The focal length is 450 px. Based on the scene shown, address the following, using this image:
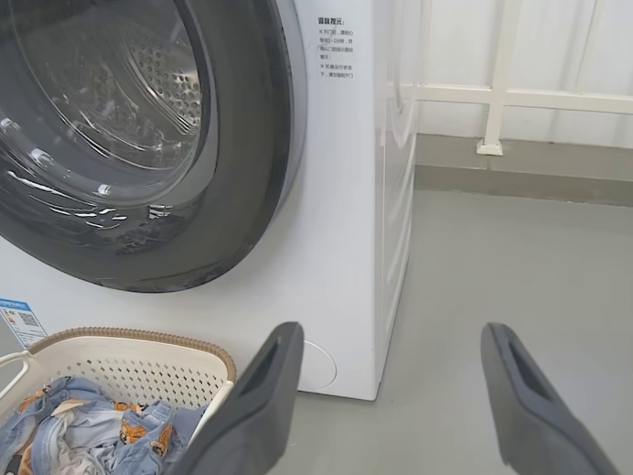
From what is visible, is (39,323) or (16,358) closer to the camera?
(16,358)

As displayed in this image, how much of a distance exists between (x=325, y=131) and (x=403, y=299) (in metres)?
0.47

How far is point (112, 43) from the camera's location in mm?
480

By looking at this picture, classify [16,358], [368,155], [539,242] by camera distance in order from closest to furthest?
[368,155] → [16,358] → [539,242]

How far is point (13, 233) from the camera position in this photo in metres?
0.56

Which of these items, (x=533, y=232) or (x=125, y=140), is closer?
(x=125, y=140)

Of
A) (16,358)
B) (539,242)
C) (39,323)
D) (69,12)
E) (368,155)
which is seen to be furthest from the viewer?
(539,242)

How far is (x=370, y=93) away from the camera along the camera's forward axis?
379 millimetres

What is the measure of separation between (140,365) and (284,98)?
1.415ft

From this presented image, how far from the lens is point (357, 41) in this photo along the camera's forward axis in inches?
14.16

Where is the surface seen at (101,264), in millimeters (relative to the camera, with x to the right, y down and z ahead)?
(-237, 31, 534)

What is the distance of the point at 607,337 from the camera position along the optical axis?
677 mm

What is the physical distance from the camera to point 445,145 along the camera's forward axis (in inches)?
47.54

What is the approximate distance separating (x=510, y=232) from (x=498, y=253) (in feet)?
0.32

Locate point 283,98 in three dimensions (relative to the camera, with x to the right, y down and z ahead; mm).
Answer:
(-25, -106, 359)

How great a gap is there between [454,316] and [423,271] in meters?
0.14

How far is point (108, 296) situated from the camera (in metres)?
0.62

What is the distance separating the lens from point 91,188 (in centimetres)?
54.1

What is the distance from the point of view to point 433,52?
1091mm

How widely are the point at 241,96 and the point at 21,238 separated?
0.35 m

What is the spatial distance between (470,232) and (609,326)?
14.26 inches

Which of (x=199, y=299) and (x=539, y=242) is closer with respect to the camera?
(x=199, y=299)

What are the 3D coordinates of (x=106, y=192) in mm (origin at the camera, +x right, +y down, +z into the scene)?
(-233, -49, 539)
